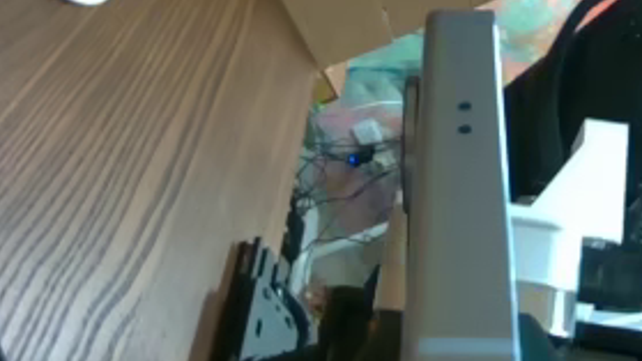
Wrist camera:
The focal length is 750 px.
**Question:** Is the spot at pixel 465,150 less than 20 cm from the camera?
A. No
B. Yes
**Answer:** B.

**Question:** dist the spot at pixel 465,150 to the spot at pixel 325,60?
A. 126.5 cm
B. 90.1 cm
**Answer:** B.

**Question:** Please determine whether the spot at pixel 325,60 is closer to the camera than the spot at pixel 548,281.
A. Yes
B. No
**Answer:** B.

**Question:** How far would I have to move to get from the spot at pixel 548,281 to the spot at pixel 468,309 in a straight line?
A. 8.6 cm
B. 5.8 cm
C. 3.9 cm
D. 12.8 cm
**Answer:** A.

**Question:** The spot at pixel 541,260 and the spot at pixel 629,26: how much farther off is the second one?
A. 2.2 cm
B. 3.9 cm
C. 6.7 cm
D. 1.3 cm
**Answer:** C.

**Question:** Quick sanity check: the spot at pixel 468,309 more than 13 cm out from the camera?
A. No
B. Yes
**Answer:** A.

